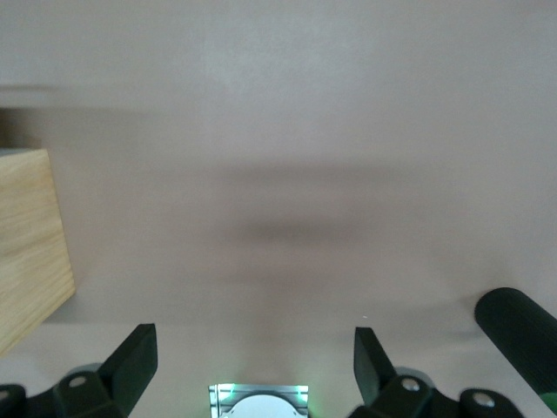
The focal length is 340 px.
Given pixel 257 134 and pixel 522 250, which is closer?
pixel 257 134

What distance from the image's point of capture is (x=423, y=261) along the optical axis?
1.868ft

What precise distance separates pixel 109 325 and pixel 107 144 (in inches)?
13.32

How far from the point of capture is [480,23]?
1.496 feet

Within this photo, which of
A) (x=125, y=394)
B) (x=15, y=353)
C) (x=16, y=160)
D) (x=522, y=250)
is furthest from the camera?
(x=15, y=353)

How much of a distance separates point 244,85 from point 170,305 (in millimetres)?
400

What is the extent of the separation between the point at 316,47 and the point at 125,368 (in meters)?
0.463

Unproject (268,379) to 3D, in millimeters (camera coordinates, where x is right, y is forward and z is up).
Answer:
(-24, 655, -330)

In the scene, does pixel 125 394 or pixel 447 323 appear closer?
pixel 125 394

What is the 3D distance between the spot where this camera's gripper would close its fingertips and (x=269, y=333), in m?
0.487

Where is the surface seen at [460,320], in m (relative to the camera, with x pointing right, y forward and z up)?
(0.326, 0.606, -0.200)

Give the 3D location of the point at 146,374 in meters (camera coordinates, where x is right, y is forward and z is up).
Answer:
(-0.056, 0.139, -0.069)

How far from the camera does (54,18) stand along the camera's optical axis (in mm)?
466

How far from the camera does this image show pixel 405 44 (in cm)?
46.6

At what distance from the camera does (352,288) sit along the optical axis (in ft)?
1.931

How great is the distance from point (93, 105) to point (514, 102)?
623 millimetres

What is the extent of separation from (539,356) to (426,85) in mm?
402

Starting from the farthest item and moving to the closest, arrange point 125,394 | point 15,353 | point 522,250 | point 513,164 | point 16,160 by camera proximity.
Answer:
1. point 15,353
2. point 522,250
3. point 513,164
4. point 16,160
5. point 125,394

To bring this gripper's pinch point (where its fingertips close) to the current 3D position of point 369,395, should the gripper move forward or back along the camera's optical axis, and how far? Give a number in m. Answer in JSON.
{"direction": "back", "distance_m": 0.034}

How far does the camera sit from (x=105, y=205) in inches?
21.69

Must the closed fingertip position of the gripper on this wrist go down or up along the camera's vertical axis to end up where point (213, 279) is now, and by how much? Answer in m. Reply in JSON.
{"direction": "down", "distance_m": 0.062}

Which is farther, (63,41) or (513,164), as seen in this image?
(513,164)

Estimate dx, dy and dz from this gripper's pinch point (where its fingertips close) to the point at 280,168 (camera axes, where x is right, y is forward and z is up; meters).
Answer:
(0.011, 0.361, 0.125)

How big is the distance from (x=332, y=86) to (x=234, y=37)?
0.504 feet

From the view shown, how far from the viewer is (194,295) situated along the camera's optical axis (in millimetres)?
600

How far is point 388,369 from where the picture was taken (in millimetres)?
113

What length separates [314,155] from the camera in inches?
20.37
